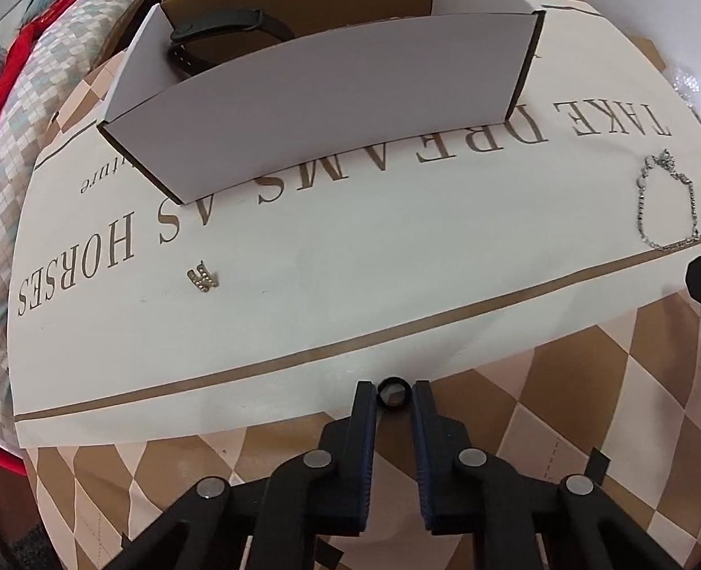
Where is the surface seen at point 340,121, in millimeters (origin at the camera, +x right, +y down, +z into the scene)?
(-6, -72, 141)

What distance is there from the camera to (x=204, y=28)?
140 mm

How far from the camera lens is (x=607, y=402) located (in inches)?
4.44

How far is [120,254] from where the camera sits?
6.61 inches

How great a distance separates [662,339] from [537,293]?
7.5 cm

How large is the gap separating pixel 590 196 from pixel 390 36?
0.395 feet

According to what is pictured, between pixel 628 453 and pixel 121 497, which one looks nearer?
pixel 628 453

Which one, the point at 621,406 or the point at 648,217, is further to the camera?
the point at 648,217

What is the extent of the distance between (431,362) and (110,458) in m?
0.173

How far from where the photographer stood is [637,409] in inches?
4.29

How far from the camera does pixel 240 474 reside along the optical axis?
0.127 m

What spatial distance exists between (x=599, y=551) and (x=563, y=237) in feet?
0.439

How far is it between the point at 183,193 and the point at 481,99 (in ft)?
0.499

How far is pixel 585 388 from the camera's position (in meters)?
0.116

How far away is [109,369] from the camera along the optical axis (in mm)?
150

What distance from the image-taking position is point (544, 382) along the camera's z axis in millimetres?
120

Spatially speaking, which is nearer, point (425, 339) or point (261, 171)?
point (425, 339)

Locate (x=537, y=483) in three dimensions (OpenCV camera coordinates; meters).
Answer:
(0.042, 0.046, 0.062)

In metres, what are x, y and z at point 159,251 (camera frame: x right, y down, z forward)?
(-0.101, -0.018, 0.163)

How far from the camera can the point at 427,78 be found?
123 millimetres

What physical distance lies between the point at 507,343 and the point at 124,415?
18.5 cm
